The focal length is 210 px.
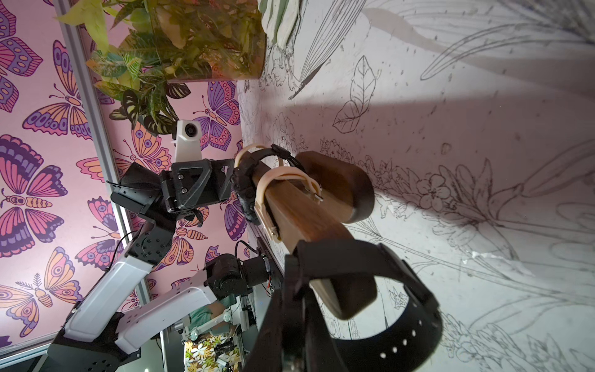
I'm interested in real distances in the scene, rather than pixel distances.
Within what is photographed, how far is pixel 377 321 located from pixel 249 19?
42.1 centimetres

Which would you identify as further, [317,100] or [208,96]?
[208,96]

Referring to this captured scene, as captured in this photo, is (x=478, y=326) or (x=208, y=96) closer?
(x=478, y=326)

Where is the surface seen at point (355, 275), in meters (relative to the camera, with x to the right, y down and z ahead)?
(0.024, 0.034, 0.081)

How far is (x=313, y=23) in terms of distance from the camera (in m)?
0.22

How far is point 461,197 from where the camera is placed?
0.385 feet

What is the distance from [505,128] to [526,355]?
10.3 cm

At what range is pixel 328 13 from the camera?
7.83 inches

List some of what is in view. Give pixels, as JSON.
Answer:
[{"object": "watch", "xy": [419, 308]}]

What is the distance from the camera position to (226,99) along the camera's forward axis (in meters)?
0.71

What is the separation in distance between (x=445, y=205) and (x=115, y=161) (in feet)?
2.64

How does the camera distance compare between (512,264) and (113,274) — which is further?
(113,274)

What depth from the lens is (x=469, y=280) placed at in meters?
0.12

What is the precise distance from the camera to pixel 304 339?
70 mm

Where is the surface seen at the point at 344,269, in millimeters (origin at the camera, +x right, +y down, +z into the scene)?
(20, 32, 81)

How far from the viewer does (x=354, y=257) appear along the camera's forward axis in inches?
3.42

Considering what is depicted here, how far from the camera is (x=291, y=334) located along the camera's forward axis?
0.07 metres

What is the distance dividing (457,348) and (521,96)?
139 mm
